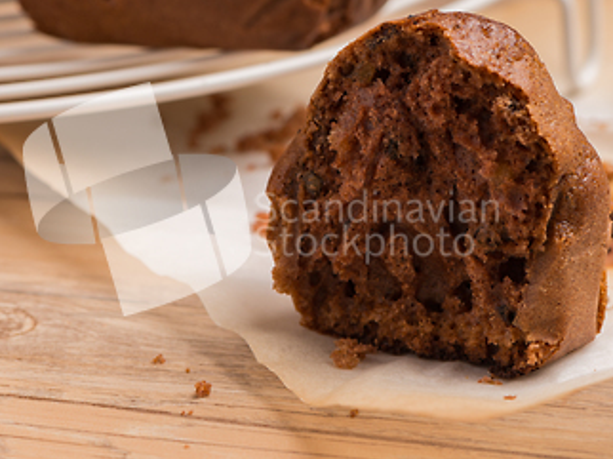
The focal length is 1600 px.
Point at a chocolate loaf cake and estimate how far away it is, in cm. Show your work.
Location: (444, 202)
Edges: (353, 42), (539, 366)
Apparent size = √((539 - 353)² + (366 - 42)²) = 374 px
Physical size ≈ 6.8 cm
Distance = focal length × physical size / apparent size = 1600 × 6.8 / 374 = 29.1 cm
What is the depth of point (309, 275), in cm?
30.6
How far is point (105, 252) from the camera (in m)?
0.341
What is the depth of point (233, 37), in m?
0.360
